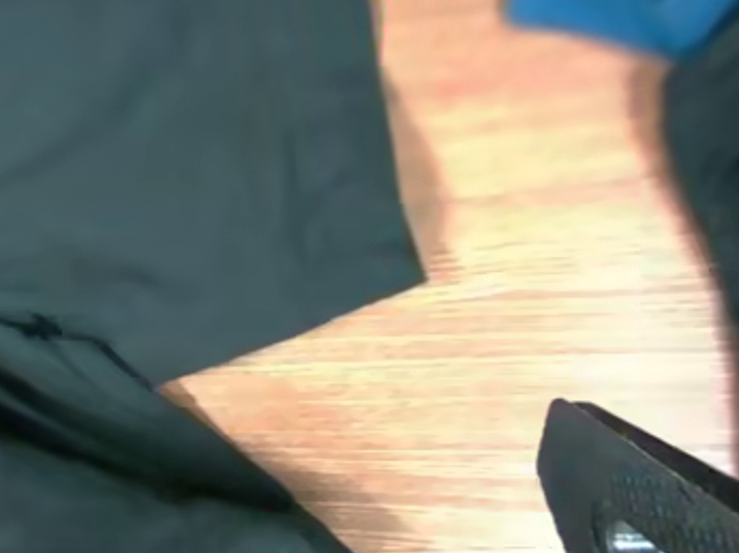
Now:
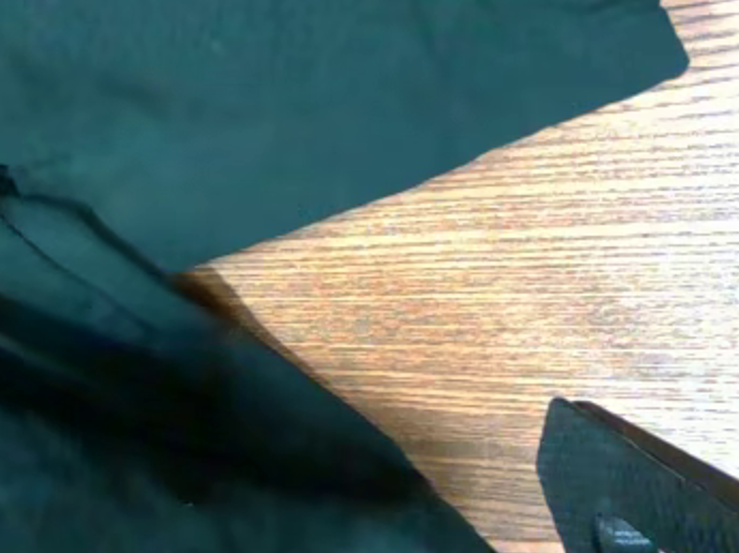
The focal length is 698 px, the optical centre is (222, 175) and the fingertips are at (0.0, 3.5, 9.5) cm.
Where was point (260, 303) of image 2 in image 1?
[210, 406]
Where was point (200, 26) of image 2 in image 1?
[177, 239]
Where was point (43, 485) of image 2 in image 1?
[85, 502]
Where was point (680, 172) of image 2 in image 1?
[437, 331]
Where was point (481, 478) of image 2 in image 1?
[341, 514]
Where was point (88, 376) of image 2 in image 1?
[103, 444]
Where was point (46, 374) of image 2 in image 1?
[76, 442]
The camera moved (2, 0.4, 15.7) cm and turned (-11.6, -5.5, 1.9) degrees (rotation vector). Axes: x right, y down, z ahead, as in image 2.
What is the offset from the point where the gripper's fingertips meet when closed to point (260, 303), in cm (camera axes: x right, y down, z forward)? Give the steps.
Same point in image 1: (210, 406)
Lens distortion: small
Corrected for the turn = (210, 406) rotated by (11.6, 5.5, -1.9) degrees = (281, 257)
Disparity in y = 257 - 303 = -46 px
Pixels from centre = 257 - 175 = 82 px
Depth = (focal length * move down - pixels from centre * move ahead) / disparity = (698 * 0.4 - 82 * 15.7) / (-46) = (279.2 - 1287.4) / (-46) = -1008.2 / (-46) = 21.9 cm
Right of the camera = (x - centre x) * depth / focal length = (260 - 222) * 21.9 / 698 = 1.2 cm
Down from the camera = (y - centre y) * depth / focal length = (303 - 175) * 21.9 / 698 = 4.0 cm
From the fingertips = (right, down, depth) - fingertips = (1.2, 4.0, 21.9) - (0.0, 3.5, 9.5) = (1.2, 0.5, 12.4) cm
Between the fingers? no
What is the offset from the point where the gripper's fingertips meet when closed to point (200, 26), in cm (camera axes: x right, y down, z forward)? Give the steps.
Same point in image 1: (177, 239)
Lens distortion: small
Corrected for the turn = (177, 239) rotated by (11.6, 5.5, -1.9) degrees = (244, 97)
Disparity in y = 97 - 26 = 71 px
Pixels from centre = 97 - 175 = -78 px
Depth = (focal length * move down - pixels from centre * move ahead) / disparity = (698 * 0.4 - (-78) * 15.7) / 71 = (279.2 - (-1224.6)) / 71 = 1503.8 / 71 = 21.2 cm
Right of the camera = (x - centre x) * depth / focal length = (200 - 222) * 21.2 / 698 = -0.7 cm
Down from the camera = (y - centre y) * depth / focal length = (26 - 175) * 21.2 / 698 = -4.5 cm
From the fingertips = (right, down, depth) - fingertips = (-0.7, -4.5, 21.2) - (0.0, 3.5, 9.5) = (-0.7, -8.0, 11.7) cm
Between the fingers? no
